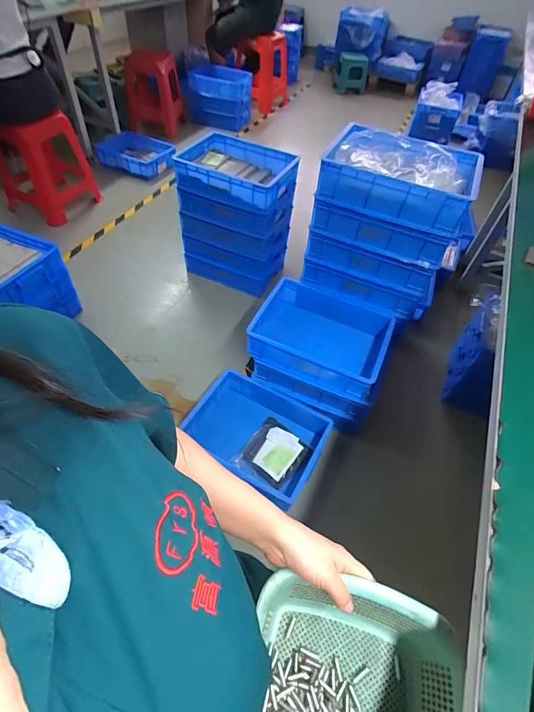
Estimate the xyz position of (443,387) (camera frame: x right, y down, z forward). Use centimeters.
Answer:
(65.9, 11.8, 138.1)

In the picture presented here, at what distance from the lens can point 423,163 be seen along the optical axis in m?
1.021

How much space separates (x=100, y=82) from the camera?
2201mm

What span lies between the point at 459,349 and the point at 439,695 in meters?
1.137

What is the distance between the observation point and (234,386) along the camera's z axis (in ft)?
4.189

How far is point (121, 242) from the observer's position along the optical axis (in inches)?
70.45

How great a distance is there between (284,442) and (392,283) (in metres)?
0.601

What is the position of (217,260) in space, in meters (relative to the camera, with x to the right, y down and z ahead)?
(-0.212, -0.414, 1.599)

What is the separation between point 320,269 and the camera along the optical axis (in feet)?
3.992

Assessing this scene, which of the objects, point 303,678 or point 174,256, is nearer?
point 303,678

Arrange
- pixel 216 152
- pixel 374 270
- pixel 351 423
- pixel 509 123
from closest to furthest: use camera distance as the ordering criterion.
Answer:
pixel 374 270 → pixel 351 423 → pixel 216 152 → pixel 509 123

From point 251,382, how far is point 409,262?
2.017 feet

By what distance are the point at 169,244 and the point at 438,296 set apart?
123.7 centimetres

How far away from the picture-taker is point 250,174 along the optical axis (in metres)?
1.421

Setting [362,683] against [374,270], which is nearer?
[362,683]

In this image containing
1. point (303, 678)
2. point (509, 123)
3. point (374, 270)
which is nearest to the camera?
point (303, 678)

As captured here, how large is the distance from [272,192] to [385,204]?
0.487 metres

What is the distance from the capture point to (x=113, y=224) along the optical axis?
187.0 centimetres

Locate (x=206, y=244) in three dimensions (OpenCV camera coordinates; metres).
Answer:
(-0.253, -0.471, 1.559)

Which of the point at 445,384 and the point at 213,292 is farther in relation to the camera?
the point at 213,292

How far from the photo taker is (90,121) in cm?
223.8

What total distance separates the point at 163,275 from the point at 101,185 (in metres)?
0.860

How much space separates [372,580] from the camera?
1.339 ft
